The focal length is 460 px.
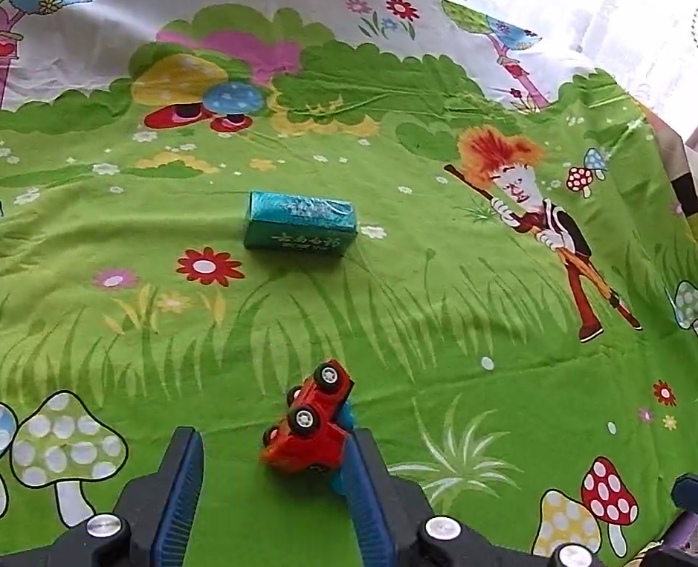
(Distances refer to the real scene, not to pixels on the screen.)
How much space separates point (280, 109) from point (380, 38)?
171 mm

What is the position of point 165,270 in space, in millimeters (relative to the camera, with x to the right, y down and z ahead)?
(-111, -9, 264)

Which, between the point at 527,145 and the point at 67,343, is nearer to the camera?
the point at 67,343

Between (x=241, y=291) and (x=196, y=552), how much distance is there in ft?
0.501

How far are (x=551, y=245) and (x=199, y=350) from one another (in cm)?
34.3

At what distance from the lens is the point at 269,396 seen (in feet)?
0.762

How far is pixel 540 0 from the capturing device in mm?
557

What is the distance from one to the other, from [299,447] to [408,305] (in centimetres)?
14.2

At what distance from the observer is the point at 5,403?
0.568 feet

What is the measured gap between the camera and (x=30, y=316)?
21.1 centimetres

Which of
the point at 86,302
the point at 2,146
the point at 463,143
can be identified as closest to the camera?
the point at 86,302

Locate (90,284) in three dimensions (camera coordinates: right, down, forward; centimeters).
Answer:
(-15.1, -0.1, 23.9)

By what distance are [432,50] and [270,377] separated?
450 mm

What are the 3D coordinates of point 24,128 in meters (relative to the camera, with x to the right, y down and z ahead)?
(-0.257, -0.135, 0.292)

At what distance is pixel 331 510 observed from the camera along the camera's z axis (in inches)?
7.99

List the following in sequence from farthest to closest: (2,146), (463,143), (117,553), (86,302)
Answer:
(463,143) > (2,146) > (86,302) > (117,553)

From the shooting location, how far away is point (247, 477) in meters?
0.201

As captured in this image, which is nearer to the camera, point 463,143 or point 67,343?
point 67,343

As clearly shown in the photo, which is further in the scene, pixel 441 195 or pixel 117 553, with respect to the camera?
pixel 441 195

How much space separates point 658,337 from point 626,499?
19.7cm

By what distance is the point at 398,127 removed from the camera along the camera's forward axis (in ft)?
1.461

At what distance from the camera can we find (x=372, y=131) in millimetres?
433

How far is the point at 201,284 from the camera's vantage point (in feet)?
0.868
